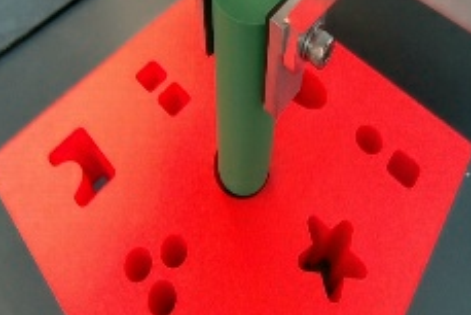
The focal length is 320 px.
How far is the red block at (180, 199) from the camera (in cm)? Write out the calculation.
True size ≈ 24.9 cm
Opposite edges: (22, 132), (412, 298)
Size in pixels = sqrt((412 - 22)^2 + (298 - 132)^2) = 424 px
Depth = focal length * true size / size in pixels = 320 * 24.9 / 424 = 18.8 cm
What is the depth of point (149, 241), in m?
0.18
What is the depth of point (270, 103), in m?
0.13
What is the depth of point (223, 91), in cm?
14.6
